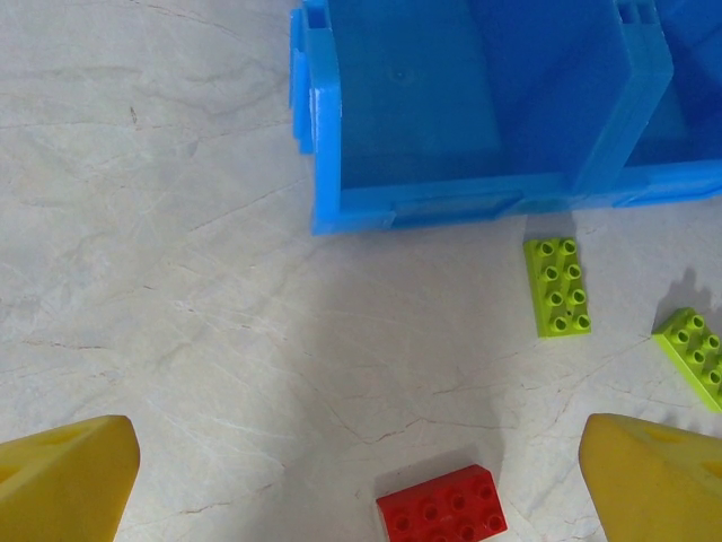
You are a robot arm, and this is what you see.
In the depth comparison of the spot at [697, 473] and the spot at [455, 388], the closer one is the spot at [697, 473].
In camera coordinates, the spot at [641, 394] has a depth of 28 cm.
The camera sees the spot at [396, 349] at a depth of 27 cm.
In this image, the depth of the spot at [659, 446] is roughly 7 cm.
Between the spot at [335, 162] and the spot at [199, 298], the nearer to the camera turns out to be the spot at [335, 162].
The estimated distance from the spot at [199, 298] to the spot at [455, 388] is 16 cm.
